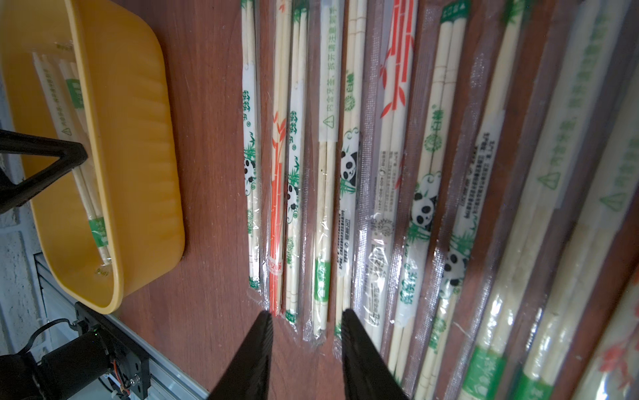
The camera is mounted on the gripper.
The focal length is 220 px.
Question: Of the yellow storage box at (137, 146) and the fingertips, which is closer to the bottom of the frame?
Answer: the fingertips

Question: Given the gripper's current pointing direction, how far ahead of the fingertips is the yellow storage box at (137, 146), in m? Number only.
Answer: 0.101

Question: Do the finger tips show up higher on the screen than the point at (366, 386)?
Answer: yes

